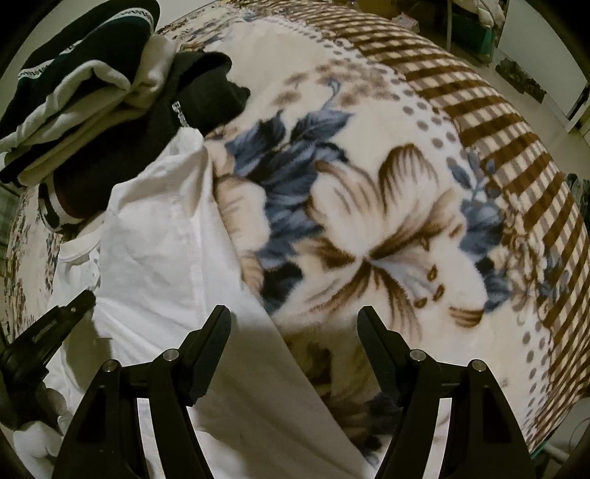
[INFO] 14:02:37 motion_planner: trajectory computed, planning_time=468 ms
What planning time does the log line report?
The log line reports a planning time of 468 ms.
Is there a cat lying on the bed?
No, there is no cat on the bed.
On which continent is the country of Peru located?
South America
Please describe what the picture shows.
A white garment lies on a bed covered with a floral blanket, near a pile of folded dark clothing, with black gripper parts in the foreground.
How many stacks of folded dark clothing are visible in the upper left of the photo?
One stack
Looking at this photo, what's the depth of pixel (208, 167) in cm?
Around 18.4 cm.
